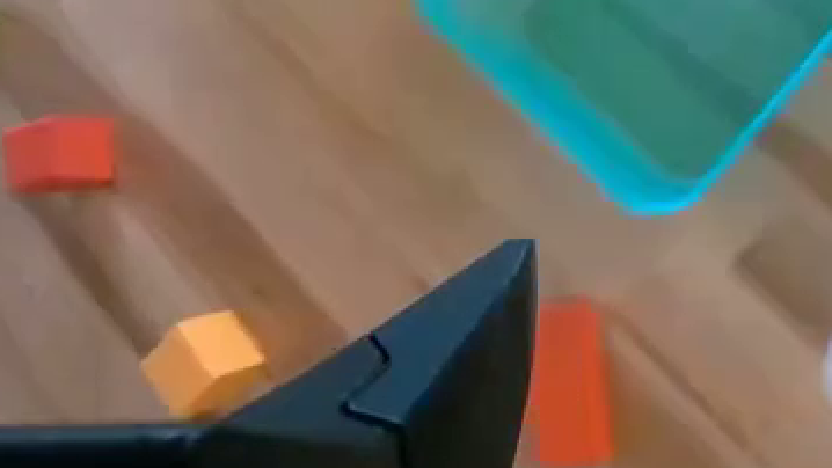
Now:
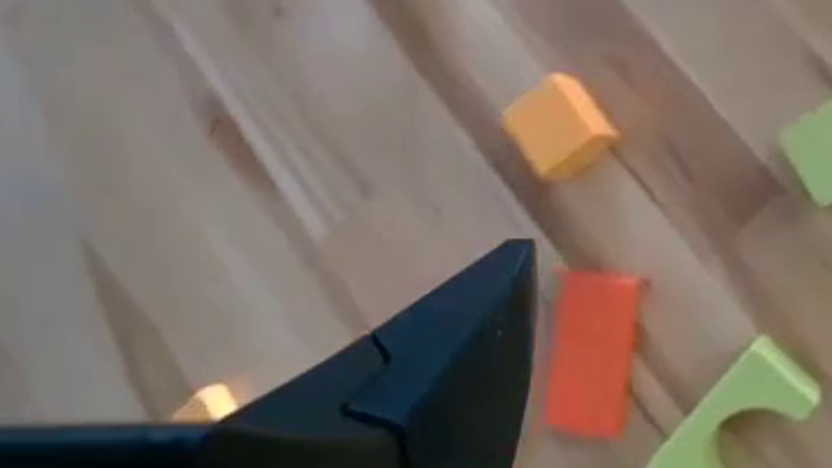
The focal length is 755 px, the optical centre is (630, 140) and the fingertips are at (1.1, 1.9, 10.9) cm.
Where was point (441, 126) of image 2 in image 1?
[120, 356]
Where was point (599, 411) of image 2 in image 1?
out of view
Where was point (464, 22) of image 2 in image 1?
[132, 258]
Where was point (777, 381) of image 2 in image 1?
out of view
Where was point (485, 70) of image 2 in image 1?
[152, 303]
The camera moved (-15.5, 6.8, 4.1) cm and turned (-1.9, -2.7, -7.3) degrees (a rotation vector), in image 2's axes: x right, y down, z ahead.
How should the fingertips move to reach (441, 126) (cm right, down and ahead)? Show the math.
Match in image 1: (120, 356)
Lens distortion: small
Without the rotation = (120, 356) rotated by (1.9, 2.7, 7.3) degrees = (153, 262)
Shift in x = 153 - 441 = -288 px
Pixels from centre = 153 - 630 = -477 px
Depth = (focal length * move right - pixels from centre * move ahead) / shift = (755 * (-15.5) - (-477) * 4.1) / (-288) = (-11702.5 - (-1955.7)) / (-288) = -9746.8 / (-288) = 33.8 cm
Right of the camera = (x - centre x) * depth / focal length = (441 - 630) * 33.8 / 755 = -8.5 cm
Down from the camera = (y - centre y) * depth / focal length = (126 - 140) * 33.8 / 755 = -0.6 cm
Offset = (right, down, depth) - fingertips = (-8.5, -0.6, 33.8) - (1.1, 1.9, 10.9) = (-9.6, -2.5, 22.9) cm
Between the fingers? no
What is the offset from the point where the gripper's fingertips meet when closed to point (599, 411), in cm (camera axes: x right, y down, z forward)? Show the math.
Match in image 1: out of view, so can't triangulate
Depth by eye ~ 28.8 cm
Right of the camera = (x - centre x) * depth / focal length = (599 - 630) * 28.8 / 755 = -1.2 cm
Down from the camera = (y - centre y) * depth / focal length = (411 - 140) * 28.8 / 755 = 10.3 cm
Offset = (right, down, depth) - fingertips = (-1.2, 10.3, 28.8) - (1.1, 1.9, 10.9) = (-2.3, 8.4, 17.9) cm
Between the fingers? no
